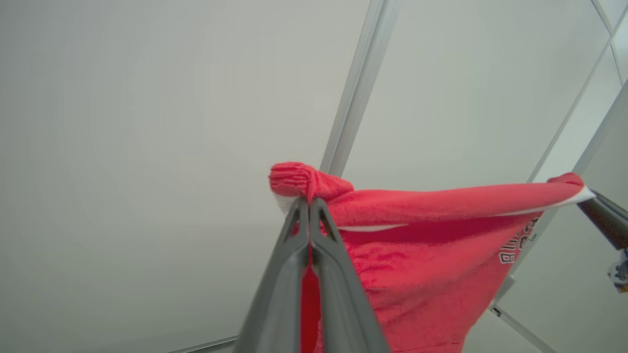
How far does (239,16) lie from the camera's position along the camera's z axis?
0.31 meters

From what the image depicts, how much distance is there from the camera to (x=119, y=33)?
0.27 metres

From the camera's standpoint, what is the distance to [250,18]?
31.8 centimetres

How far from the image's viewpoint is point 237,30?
317 millimetres

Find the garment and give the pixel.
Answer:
(417, 255)

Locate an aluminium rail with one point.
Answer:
(353, 98)

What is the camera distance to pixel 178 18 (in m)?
0.29

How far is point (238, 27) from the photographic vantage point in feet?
1.04

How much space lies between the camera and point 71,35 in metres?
0.25
